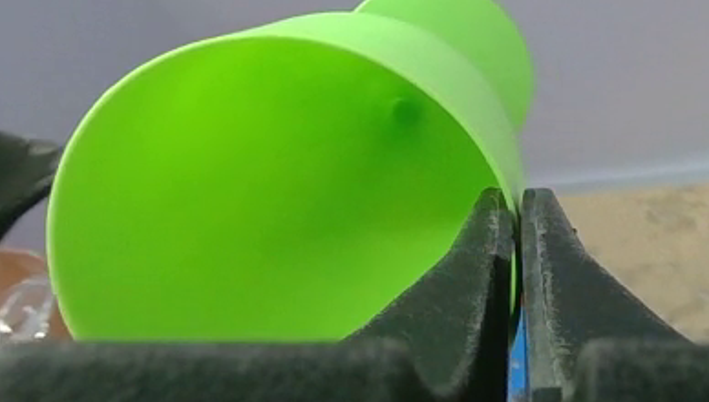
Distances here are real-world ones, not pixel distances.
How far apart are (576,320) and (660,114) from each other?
28.21 inches

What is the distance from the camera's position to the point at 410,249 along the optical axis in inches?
7.35

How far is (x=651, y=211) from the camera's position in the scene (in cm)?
75.0

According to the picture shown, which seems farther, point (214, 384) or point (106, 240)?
point (106, 240)

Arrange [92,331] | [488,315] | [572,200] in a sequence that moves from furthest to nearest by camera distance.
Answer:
1. [572,200]
2. [92,331]
3. [488,315]

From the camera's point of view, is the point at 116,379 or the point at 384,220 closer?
the point at 116,379

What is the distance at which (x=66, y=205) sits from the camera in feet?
0.497

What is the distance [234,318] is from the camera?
169mm

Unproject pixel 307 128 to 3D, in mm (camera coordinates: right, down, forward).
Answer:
(-10, -16, 184)

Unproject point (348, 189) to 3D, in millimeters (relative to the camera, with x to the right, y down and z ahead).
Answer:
(-1, -3, 189)

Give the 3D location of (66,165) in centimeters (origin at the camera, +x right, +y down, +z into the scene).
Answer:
(-4.8, -0.7, 14.8)

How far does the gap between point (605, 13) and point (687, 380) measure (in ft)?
2.333

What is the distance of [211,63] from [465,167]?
0.064 meters

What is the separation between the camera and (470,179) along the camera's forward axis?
18.6 cm

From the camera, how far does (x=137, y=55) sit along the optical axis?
971 mm

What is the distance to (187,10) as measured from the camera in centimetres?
97.7

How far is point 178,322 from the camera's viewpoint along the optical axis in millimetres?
164

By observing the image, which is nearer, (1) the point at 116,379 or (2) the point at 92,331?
(1) the point at 116,379

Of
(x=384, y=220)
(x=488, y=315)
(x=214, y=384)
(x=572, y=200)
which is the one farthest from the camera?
(x=572, y=200)

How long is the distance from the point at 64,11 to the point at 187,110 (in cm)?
82.4

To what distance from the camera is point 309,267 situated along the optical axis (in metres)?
0.181

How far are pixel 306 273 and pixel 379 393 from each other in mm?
145
